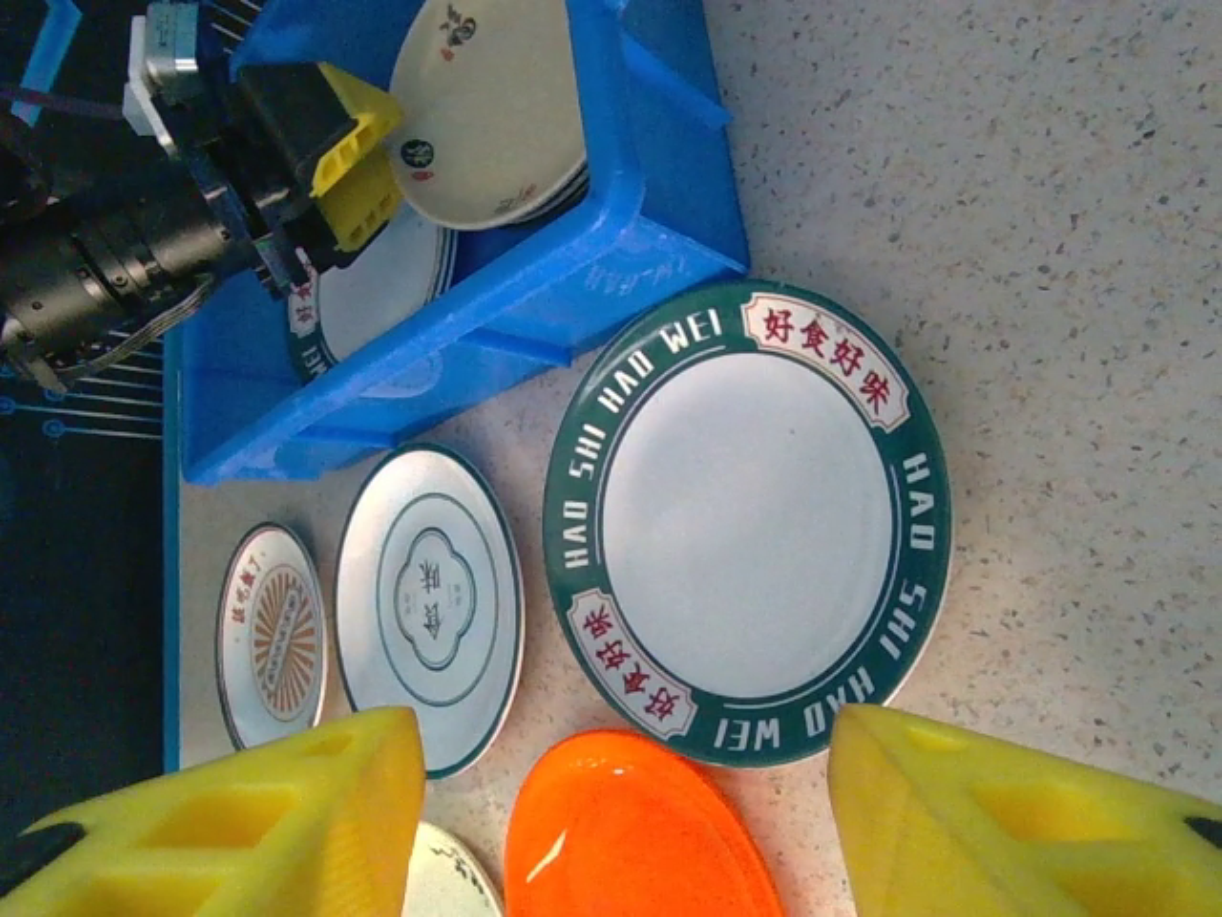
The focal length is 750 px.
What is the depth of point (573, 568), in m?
0.334
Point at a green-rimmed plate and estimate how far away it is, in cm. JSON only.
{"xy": [749, 522], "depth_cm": 28.5}
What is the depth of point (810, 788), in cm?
26.6
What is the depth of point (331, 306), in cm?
49.2
